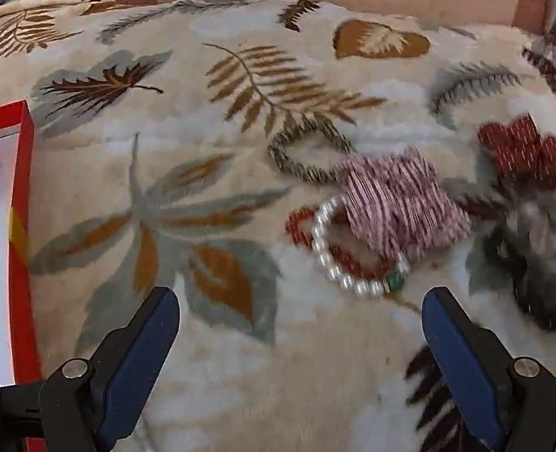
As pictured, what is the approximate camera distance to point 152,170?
24.1cm

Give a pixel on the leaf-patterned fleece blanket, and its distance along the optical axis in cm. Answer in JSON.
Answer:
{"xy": [245, 79], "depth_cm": 31.8}

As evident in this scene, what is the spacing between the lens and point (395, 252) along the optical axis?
212 mm

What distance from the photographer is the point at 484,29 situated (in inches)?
18.93

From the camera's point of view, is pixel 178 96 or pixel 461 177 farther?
pixel 178 96

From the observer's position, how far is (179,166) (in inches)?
9.68

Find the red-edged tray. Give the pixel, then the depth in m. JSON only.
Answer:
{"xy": [23, 265], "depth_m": 0.174}

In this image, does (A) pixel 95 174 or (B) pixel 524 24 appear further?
(B) pixel 524 24

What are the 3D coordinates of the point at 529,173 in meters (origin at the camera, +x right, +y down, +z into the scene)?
(0.209, -0.040, 0.254)

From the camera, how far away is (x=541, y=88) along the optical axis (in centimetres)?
37.5

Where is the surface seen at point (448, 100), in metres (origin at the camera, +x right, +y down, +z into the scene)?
(0.173, -0.126, 0.332)

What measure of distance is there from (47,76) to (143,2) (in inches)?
10.11

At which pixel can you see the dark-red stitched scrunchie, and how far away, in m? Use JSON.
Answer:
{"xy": [527, 151], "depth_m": 0.252}

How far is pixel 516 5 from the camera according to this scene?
471 millimetres

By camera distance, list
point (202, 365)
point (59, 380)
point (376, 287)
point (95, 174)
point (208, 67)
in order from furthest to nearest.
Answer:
point (208, 67) > point (95, 174) > point (376, 287) > point (202, 365) > point (59, 380)

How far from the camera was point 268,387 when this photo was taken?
167 mm

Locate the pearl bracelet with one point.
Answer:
[341, 256]

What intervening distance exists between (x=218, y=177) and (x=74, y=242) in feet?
0.35

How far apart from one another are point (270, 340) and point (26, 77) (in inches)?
14.31

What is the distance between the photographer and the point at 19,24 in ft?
1.20

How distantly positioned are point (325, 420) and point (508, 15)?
0.69m
